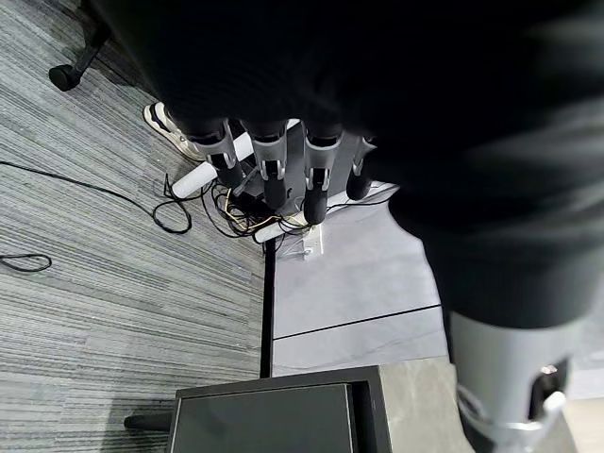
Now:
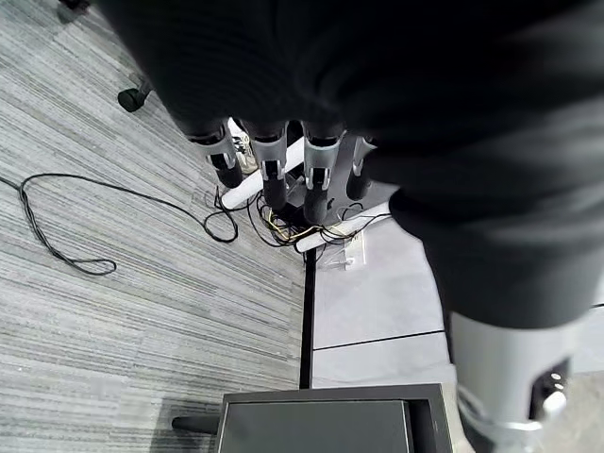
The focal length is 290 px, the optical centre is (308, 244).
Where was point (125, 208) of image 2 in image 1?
[61, 197]
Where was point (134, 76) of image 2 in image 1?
[68, 51]
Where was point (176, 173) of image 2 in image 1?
[120, 159]
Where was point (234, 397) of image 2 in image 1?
[187, 392]
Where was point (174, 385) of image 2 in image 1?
[124, 384]
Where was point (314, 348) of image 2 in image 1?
[274, 338]
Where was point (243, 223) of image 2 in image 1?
[197, 213]
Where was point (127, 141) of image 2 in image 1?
[61, 123]
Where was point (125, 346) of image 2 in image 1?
[68, 347]
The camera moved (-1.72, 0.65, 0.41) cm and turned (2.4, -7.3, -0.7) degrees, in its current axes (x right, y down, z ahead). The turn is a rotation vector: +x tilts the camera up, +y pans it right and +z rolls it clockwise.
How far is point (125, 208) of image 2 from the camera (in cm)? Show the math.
Same point in image 1: (61, 197)
Lens distortion: small
With the camera's turn undone = (61, 197) rotated by (-2.4, 7.3, 0.7) degrees = (120, 211)
Disparity in x = 120 - 125 = -5 px, too small to triangulate
Estimated depth ≈ 71.1 cm
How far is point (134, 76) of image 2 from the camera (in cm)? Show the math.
Same point in image 1: (68, 51)
Lens distortion: small
With the camera's turn undone = (68, 51) rotated by (-2.4, 7.3, 0.7) degrees = (131, 81)
Disparity in y = 81 - 76 = 5 px, too small to triangulate
Estimated depth ≈ 83.6 cm
